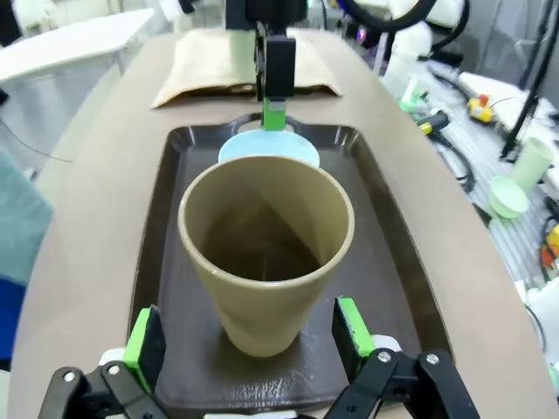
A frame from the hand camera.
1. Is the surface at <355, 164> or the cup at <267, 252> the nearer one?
The cup at <267, 252>
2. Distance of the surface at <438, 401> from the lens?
3.1 in
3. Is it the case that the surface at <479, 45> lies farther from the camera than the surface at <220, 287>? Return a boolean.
True
